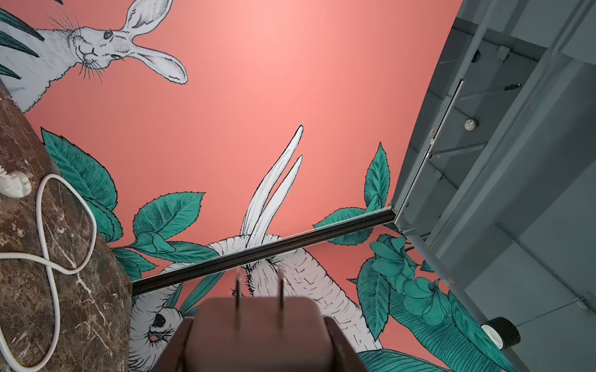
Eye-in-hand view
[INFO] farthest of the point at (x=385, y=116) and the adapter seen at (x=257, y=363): point at (x=385, y=116)
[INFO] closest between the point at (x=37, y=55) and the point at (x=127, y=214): point at (x=37, y=55)
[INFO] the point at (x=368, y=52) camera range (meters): 0.652
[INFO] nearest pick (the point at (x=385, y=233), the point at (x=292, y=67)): point at (x=292, y=67)
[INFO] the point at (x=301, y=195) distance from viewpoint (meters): 0.887
